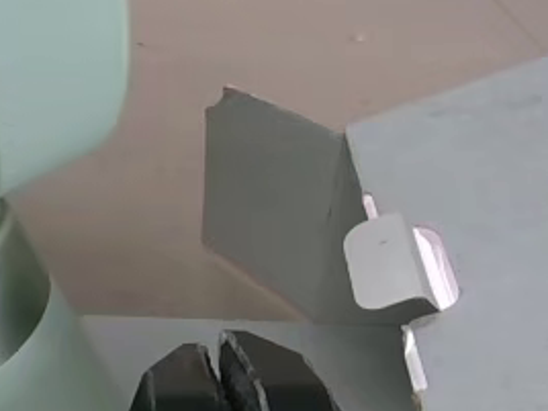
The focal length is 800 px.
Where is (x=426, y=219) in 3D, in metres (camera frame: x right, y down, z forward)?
(0.038, 0.004, 0.216)

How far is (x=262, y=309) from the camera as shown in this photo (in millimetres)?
306

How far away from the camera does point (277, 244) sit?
30.5cm

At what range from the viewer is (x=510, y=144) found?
22.9cm

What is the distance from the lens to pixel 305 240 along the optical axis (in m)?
0.293

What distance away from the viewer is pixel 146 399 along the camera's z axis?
7.5cm

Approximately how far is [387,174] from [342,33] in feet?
0.925

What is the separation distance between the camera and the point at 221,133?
0.981 ft

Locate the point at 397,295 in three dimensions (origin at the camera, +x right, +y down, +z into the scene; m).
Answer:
(0.028, 0.021, 0.191)

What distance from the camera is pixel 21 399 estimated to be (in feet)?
0.628

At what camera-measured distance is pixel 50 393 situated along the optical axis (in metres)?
0.200

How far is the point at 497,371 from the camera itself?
0.565 feet

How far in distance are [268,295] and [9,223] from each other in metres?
0.144

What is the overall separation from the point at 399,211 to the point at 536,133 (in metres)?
0.042

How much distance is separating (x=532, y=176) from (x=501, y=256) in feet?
0.095

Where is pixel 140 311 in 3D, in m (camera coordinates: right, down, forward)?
(-0.050, 0.040, 0.297)
